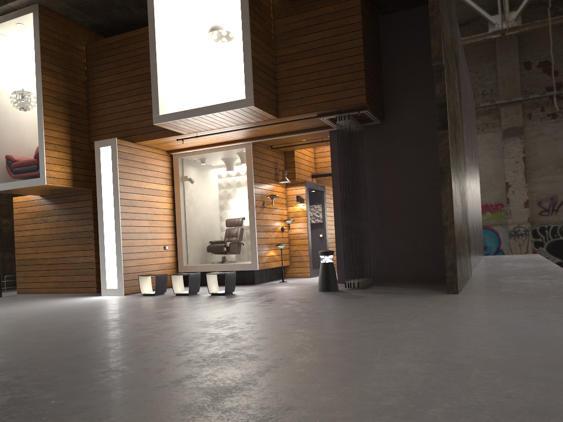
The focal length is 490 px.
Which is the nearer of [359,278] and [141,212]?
[359,278]

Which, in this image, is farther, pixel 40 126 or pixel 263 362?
pixel 40 126

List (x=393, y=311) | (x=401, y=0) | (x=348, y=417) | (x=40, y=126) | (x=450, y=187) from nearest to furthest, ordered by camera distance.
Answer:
1. (x=348, y=417)
2. (x=393, y=311)
3. (x=450, y=187)
4. (x=401, y=0)
5. (x=40, y=126)

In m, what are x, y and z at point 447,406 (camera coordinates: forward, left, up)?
(2.34, -0.81, -0.95)

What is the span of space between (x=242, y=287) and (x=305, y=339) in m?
5.84

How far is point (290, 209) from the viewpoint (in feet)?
39.0

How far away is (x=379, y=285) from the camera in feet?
28.6

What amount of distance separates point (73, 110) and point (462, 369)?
958 cm

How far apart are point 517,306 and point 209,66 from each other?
7605 mm

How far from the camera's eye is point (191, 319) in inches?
226

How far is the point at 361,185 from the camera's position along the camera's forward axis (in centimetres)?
894

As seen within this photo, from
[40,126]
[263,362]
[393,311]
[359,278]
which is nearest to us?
[263,362]

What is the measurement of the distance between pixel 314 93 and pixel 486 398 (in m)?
6.79

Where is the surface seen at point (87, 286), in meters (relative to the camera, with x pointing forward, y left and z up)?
(10.49, 4.17, -1.62)

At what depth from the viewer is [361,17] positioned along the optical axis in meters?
8.24

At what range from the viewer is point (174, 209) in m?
11.2

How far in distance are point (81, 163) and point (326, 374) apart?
880cm

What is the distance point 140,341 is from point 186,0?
742 centimetres

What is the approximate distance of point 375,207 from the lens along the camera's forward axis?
371 inches

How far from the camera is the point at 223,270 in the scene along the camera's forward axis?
10580 millimetres

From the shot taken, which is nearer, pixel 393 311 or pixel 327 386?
pixel 327 386

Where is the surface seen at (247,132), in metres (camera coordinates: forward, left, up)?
(9.71, 0.67, 1.54)

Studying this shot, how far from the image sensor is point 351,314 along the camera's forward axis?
17.9 ft
